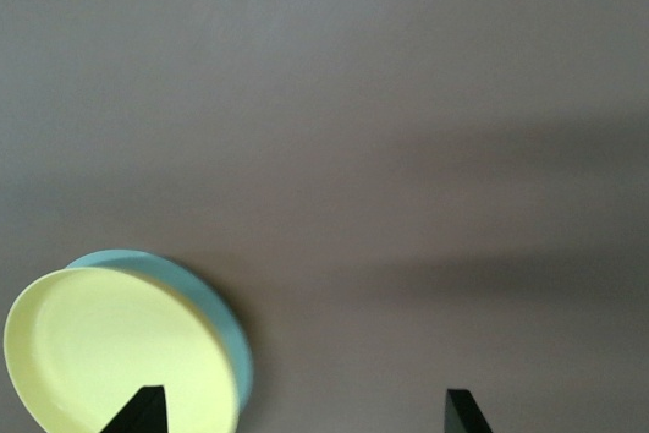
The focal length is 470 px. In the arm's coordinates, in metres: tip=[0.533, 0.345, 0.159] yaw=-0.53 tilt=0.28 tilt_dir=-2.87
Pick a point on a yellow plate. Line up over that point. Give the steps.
Yellow plate: pixel (93, 333)
Spot straight below the gripper: (370, 244)
Error right in the image ~ -0.214 m
Error up in the image ~ -0.082 m
Image right, in the arm's axes = (cos(yaw), sin(yaw)) = (cos(-0.53), sin(-0.53)) = (0.863, -0.506)
Image up, in the arm's axes = (-sin(yaw), cos(yaw)) = (0.506, 0.863)
Move = error right * image right + error up * image up = -0.214 * (0.863, -0.506) + (-0.082) * (0.506, 0.863) = (-0.226, 0.038) m
New position = tip + move = (0.533, 0.345) + (-0.226, 0.038) = (0.307, 0.383) m
Length of the move = sqrt((-0.226)**2 + 0.038**2) = 0.229 m
Lined up before the move (within 0.02 m)? 0.229 >= 0.02, so no
